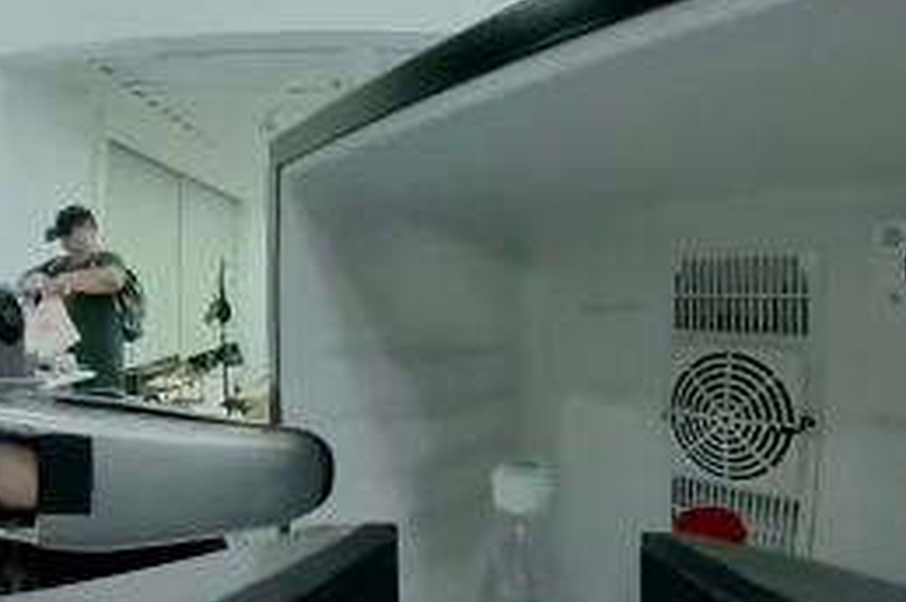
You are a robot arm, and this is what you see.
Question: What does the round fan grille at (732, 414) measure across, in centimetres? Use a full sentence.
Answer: A grasp on the round fan grille at (732, 414) requires a jaw opening of about 7.9 centimetres.

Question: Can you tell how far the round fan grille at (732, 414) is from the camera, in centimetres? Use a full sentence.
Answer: Looking through the camera, the round fan grille at (732, 414) is about 29.5 centimetres away.

